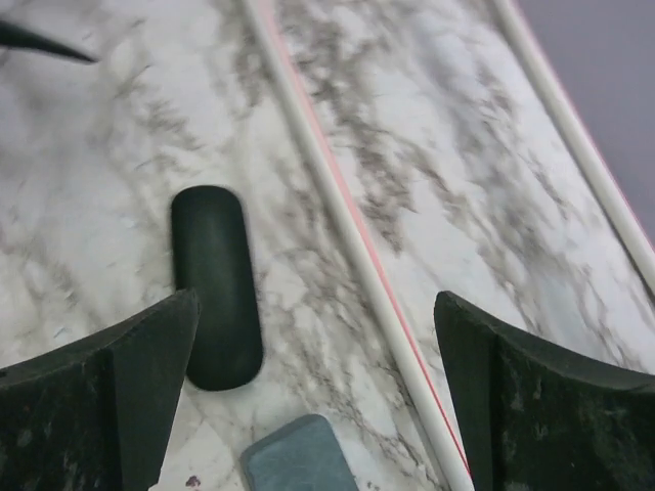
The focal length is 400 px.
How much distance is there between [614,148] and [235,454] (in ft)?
1.90

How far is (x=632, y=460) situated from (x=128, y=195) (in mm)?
361

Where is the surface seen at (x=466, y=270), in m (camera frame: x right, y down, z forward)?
(0.142, 0.023, 0.420)

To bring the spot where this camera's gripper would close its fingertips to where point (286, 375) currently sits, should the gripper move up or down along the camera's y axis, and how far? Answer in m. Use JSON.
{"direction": "down", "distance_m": 0.085}

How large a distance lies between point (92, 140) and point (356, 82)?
279 millimetres

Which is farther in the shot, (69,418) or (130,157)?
(130,157)

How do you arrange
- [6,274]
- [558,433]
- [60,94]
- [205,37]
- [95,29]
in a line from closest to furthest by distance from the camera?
[558,433], [6,274], [60,94], [95,29], [205,37]

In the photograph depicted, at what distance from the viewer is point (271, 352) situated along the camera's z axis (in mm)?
332

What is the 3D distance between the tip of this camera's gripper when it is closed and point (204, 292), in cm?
17.3

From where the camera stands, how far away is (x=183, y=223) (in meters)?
0.31

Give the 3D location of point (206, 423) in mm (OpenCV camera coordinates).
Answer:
(-94, 132, 300)

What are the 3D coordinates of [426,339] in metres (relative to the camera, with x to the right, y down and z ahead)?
(0.091, 0.086, 0.380)

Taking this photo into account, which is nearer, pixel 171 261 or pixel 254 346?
pixel 254 346

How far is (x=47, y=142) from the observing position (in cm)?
33.0

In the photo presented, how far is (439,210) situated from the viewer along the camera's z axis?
435 mm

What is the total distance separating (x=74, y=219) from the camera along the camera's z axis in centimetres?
31.7

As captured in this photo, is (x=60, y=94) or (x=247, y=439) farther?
(x=60, y=94)

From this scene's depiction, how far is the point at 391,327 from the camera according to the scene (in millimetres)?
353

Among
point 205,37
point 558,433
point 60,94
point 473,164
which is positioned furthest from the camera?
point 473,164

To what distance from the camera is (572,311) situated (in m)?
0.45

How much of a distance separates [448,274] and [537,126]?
275 mm

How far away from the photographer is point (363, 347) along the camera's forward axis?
35.8 centimetres

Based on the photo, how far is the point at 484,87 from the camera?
0.52m

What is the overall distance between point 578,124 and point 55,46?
0.58 m

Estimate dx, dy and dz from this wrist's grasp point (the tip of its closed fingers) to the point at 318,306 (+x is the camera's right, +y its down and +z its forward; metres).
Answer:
(-0.005, 0.032, 0.209)

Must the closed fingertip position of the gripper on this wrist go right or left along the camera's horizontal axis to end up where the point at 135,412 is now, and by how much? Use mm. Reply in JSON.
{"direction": "left", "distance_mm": 44}

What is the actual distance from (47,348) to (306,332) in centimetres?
19.2
